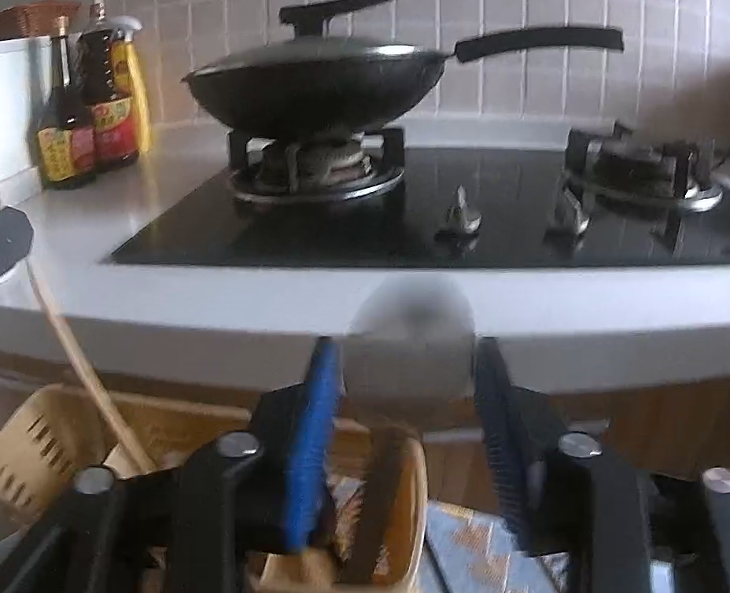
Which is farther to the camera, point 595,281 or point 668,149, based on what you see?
point 668,149

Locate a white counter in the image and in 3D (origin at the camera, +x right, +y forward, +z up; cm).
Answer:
(567,292), at (14.5, 32.7, 0.0)

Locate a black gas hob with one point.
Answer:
[474,212]

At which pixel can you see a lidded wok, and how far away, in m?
(324, 81), 0.409 m

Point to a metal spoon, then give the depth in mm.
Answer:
(411, 347), 127 mm

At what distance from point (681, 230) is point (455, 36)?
515 mm

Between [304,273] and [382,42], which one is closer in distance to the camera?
[304,273]

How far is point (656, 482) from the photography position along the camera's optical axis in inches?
2.77

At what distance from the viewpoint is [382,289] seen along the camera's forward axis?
34.9 centimetres

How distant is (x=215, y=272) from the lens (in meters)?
0.381

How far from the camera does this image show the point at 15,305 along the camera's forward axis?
33.6 cm

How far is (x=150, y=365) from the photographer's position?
1.095 feet

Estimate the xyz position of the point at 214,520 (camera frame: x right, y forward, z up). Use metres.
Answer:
(-0.023, 0.065, -0.034)

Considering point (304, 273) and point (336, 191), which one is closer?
point (304, 273)

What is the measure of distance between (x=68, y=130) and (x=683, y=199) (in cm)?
83.8

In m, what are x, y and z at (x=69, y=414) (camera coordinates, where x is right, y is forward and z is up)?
(-0.144, 0.200, -0.061)

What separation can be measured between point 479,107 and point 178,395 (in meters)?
0.672

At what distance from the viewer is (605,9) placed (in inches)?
25.64

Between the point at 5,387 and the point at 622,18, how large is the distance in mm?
1038

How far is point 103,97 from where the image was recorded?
0.667 m

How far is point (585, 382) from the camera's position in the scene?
0.303m
